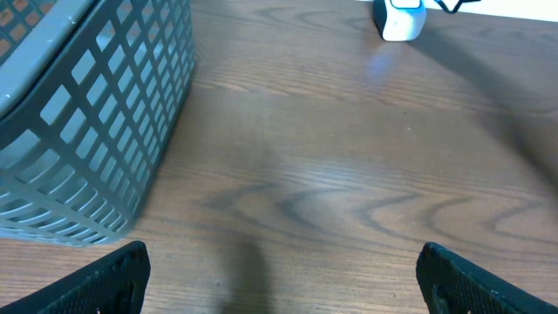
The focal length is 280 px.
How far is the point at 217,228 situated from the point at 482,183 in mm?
425

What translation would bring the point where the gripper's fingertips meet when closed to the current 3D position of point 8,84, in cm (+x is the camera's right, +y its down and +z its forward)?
(-12.8, -6.8, 3.7)

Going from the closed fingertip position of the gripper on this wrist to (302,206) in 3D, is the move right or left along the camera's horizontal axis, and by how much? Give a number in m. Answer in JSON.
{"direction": "right", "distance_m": 0.031}

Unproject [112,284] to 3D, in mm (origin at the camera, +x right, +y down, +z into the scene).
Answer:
(-49, 37, 81)

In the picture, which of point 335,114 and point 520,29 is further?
point 520,29

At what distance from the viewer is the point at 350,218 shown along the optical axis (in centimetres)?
40.7

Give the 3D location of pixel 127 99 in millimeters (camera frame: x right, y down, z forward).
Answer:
(-152, -57, 278)

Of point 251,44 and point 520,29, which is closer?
point 251,44

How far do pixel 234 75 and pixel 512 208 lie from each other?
513 mm

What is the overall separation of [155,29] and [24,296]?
0.336 meters

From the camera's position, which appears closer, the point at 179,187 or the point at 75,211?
the point at 75,211

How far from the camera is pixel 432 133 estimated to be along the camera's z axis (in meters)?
0.502

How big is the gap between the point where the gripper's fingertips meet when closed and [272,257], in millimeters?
291

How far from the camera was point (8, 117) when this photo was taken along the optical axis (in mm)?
138

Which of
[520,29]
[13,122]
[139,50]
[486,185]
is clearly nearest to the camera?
[13,122]

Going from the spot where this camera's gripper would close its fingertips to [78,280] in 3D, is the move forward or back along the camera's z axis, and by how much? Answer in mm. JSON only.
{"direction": "back", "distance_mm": 25}

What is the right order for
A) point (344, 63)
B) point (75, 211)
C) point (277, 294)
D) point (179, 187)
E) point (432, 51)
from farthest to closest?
point (432, 51) → point (344, 63) → point (179, 187) → point (277, 294) → point (75, 211)

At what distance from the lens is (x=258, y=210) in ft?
1.313

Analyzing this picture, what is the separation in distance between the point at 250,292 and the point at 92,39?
0.305m

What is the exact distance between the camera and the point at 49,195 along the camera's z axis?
197mm

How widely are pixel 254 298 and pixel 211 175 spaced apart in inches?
7.02

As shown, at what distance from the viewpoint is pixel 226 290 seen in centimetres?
34.5

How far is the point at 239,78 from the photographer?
52.5cm

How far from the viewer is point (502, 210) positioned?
1.430 feet

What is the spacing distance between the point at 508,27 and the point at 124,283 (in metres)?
0.942

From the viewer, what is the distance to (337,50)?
1.945 ft

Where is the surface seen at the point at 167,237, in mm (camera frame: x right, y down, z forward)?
(-149, 105, 370)
